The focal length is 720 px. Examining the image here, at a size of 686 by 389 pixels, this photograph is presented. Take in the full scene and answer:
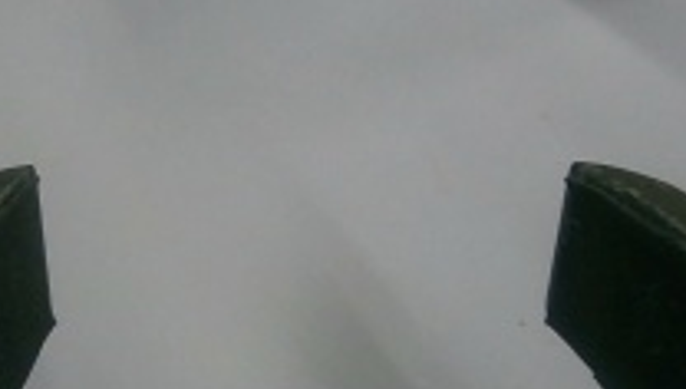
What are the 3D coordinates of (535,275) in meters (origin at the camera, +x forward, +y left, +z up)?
(0.170, -0.043, -0.019)

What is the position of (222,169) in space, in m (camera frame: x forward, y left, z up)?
(0.193, 0.033, 0.007)

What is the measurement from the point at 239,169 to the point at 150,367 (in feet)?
0.19

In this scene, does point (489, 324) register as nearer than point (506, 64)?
Yes

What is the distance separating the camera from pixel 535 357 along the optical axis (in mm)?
158

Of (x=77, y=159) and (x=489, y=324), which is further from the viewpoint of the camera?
(x=77, y=159)

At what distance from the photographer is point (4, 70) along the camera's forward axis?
0.730 ft

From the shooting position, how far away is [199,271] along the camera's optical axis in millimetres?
176

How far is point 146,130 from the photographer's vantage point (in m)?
0.20

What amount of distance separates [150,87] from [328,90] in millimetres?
54

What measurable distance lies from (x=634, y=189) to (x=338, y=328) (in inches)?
3.40

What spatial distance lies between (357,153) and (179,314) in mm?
63

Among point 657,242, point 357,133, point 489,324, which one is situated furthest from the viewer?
point 357,133

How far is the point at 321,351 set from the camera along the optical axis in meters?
0.16

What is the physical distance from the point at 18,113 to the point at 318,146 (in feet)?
0.31

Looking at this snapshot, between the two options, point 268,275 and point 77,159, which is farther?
point 77,159

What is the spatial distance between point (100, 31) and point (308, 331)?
0.13 meters

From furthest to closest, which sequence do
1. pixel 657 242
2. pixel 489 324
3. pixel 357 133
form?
pixel 357 133
pixel 489 324
pixel 657 242

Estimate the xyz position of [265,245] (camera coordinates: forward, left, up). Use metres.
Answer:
(0.179, 0.020, -0.013)

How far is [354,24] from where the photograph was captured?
221 millimetres

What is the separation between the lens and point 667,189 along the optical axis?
95mm

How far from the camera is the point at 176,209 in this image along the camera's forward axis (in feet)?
0.61

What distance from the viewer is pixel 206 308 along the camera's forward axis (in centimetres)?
17.0
